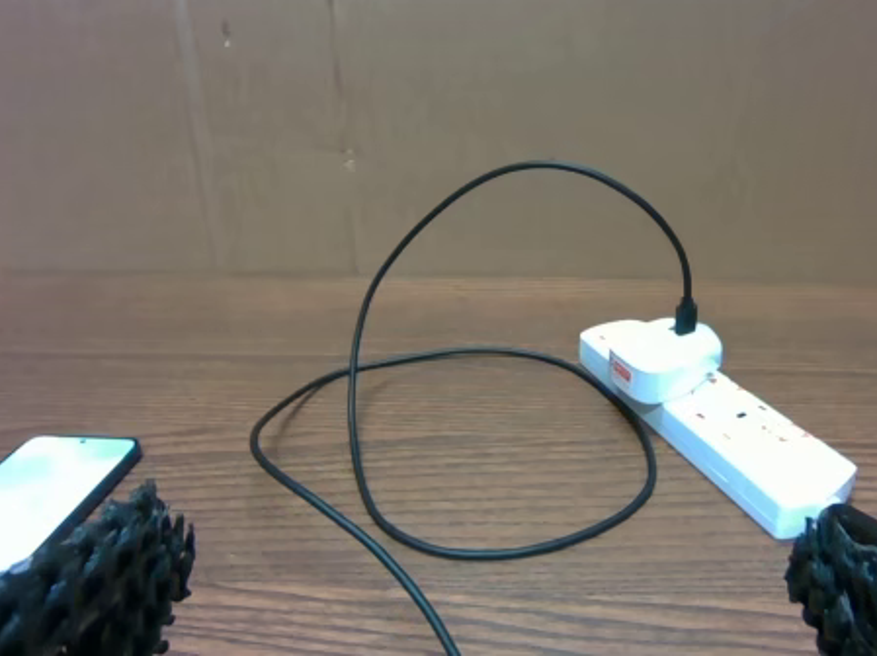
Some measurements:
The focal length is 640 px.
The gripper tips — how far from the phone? 377mm
